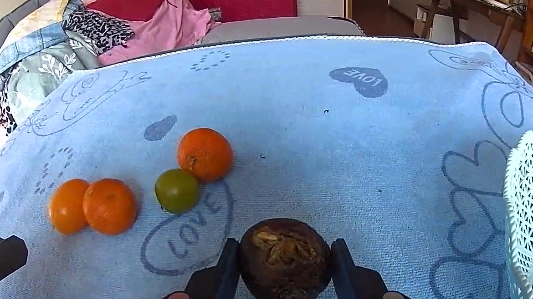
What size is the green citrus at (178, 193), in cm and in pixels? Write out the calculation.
True size: about 3.0 cm
Edges: (167, 170), (187, 211)
Apparent size = sqrt((187 - 167)^2 + (211 - 170)^2) = 46 px
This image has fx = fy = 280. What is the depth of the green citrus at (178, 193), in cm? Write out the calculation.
Distance = focal length * true size / apparent size = 280 * 3.0 / 46 = 18.3 cm
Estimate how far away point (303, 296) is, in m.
0.103
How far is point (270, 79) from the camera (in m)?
0.302
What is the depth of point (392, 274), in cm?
14.1
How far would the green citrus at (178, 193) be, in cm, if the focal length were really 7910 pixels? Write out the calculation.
Distance = focal length * true size / apparent size = 7910 * 3.0 / 46 = 515.9 cm
